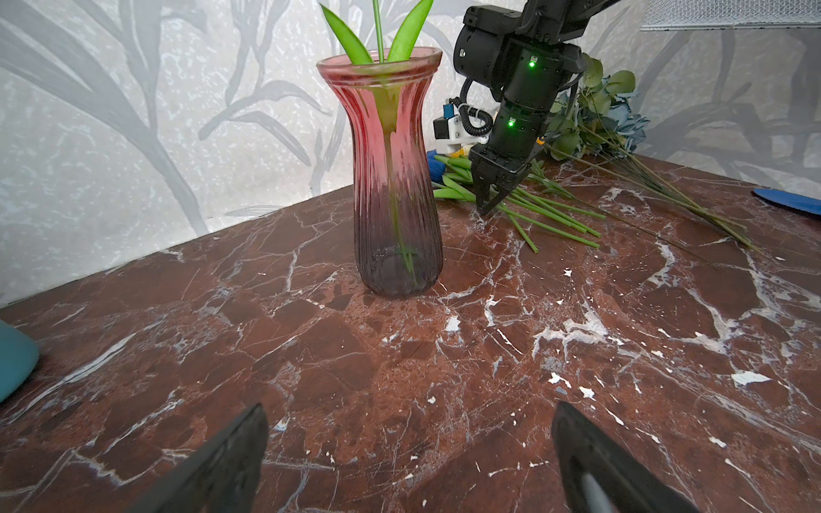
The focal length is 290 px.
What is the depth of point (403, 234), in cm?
28.9
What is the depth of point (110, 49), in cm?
35.8
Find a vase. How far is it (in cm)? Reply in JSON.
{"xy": [380, 91], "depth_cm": 21.2}
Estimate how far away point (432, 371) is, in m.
0.262
